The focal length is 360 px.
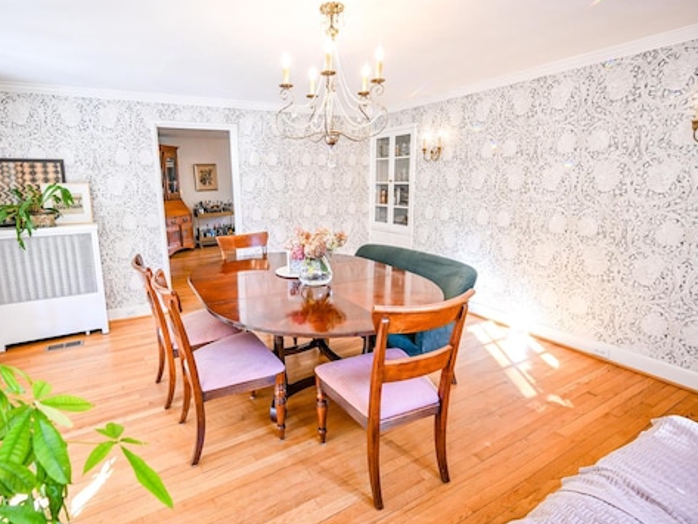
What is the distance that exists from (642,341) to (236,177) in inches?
154

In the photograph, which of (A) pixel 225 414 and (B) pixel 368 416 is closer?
(B) pixel 368 416

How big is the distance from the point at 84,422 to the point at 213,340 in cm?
89

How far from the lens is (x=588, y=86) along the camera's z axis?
9.77 feet

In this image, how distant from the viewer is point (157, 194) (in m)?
3.55

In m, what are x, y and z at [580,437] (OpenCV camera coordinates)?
(1.26, 0.97, 2.23)

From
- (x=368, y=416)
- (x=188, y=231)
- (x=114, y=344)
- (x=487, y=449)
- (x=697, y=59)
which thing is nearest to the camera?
(x=368, y=416)

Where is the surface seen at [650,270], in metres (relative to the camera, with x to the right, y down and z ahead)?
(2.10, 0.05, 2.88)

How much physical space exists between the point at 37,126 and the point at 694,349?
543cm

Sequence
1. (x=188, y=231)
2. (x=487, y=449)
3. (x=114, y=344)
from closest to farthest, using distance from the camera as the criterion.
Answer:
(x=487, y=449)
(x=114, y=344)
(x=188, y=231)

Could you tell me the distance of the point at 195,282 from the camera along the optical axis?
228 cm

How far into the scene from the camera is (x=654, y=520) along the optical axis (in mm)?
961

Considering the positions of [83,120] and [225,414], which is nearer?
[225,414]

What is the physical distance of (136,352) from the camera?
113 inches

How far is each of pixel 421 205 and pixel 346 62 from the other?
82.4 inches

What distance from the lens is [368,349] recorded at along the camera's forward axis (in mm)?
2570

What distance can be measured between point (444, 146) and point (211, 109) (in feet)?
8.45

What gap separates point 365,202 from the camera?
5134 millimetres

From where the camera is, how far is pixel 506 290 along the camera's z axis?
3751mm

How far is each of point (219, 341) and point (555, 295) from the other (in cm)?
286

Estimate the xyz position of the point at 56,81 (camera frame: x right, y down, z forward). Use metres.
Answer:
(-2.58, -1.59, 2.79)

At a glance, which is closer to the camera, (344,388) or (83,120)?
(344,388)

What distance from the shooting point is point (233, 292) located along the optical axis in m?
2.08
